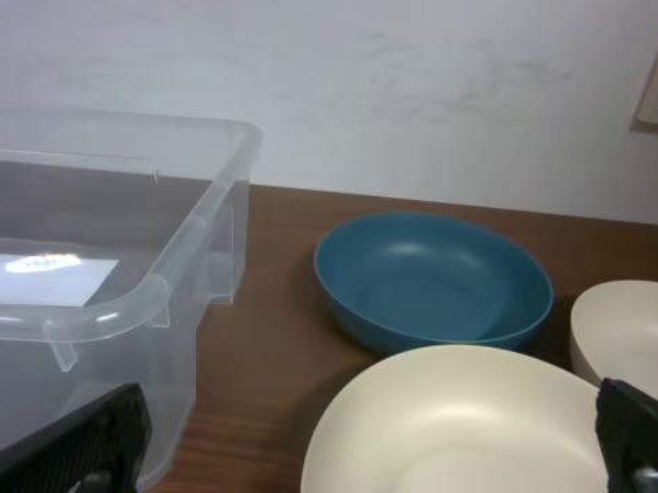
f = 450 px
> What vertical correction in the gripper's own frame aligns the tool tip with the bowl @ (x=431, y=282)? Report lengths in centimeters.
down: 14.5
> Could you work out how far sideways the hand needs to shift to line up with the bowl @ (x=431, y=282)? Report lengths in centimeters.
right: 6.6
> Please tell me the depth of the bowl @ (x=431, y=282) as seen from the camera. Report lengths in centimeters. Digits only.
43.9
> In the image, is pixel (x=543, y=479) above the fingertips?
no
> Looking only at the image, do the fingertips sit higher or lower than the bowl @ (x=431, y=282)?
lower
